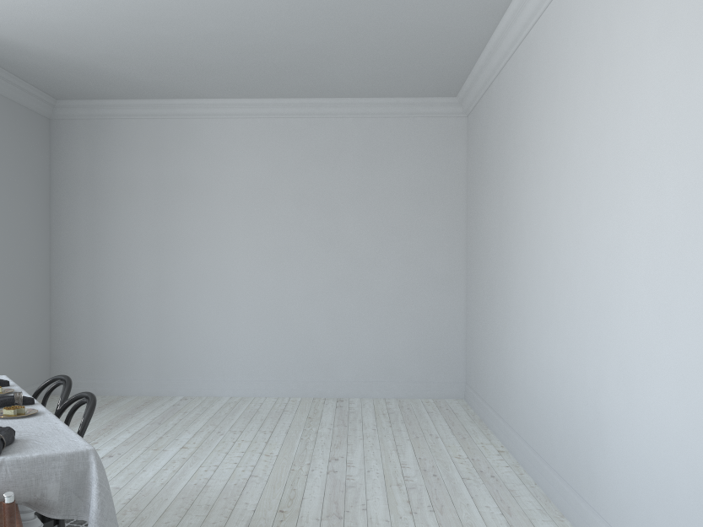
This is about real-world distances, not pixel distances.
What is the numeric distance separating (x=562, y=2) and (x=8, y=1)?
12.5 feet

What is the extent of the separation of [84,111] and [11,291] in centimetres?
225

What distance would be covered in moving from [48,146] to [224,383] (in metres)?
3.36

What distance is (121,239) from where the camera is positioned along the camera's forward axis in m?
8.46

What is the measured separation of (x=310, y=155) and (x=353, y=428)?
3.24 metres

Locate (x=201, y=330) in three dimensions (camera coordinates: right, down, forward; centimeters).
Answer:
(-171, 76, 844)

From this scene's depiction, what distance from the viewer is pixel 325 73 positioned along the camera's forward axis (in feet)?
24.0

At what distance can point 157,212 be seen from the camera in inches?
333

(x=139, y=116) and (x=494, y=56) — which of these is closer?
(x=494, y=56)

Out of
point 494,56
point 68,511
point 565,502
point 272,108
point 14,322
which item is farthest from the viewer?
point 272,108

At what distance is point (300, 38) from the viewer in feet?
20.4

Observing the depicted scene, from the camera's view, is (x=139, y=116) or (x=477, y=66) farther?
(x=139, y=116)

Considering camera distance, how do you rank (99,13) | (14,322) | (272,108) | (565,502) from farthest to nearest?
(272,108) → (14,322) → (99,13) → (565,502)

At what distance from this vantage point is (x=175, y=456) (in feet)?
18.6

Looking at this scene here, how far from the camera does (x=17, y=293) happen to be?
25.0ft

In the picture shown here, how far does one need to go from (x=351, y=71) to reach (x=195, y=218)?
254cm

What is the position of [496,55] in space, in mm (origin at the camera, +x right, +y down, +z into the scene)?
(1213, -1744, 6362)

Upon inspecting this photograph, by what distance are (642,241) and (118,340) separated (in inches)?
257

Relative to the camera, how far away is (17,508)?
2245 millimetres

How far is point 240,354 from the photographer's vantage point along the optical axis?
844 centimetres

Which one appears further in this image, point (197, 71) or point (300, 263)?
point (300, 263)

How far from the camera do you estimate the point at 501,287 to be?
6437 mm

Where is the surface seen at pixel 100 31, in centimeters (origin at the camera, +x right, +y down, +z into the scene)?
(-202, -186, 599)
